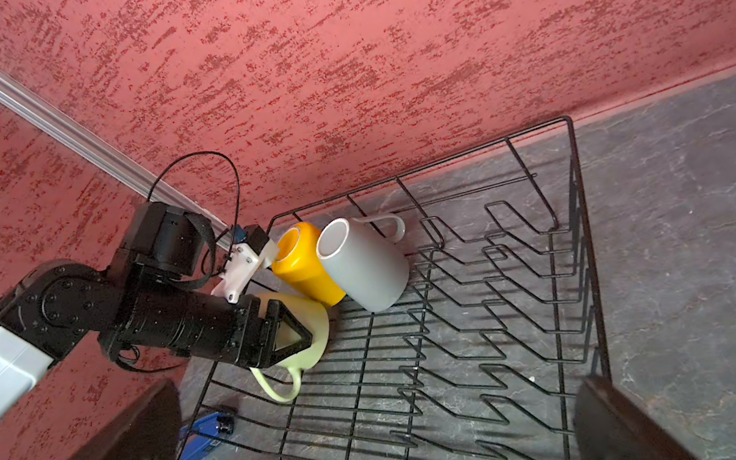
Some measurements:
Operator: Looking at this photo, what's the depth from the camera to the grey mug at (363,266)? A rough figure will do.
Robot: The grey mug at (363,266) sits about 48cm away.
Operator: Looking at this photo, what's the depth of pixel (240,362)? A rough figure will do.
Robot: Pixel (240,362) sits about 46cm away.
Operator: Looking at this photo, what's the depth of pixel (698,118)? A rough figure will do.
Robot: Pixel (698,118) sits about 40cm away.
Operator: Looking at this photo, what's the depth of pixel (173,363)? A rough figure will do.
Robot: Pixel (173,363) sits about 86cm away.
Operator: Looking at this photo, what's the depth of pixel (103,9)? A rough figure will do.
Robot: Pixel (103,9) sits about 52cm away.
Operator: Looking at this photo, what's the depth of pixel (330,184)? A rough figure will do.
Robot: Pixel (330,184) sits about 75cm away.
